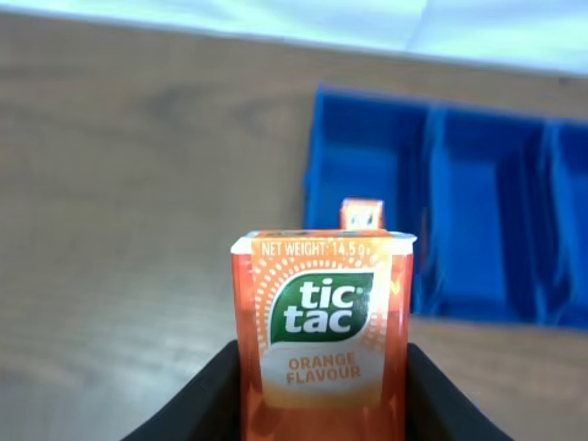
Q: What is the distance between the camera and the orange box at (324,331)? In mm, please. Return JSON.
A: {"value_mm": 79}
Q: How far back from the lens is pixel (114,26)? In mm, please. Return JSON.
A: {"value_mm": 424}
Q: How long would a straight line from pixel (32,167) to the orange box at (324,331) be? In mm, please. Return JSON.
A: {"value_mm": 383}
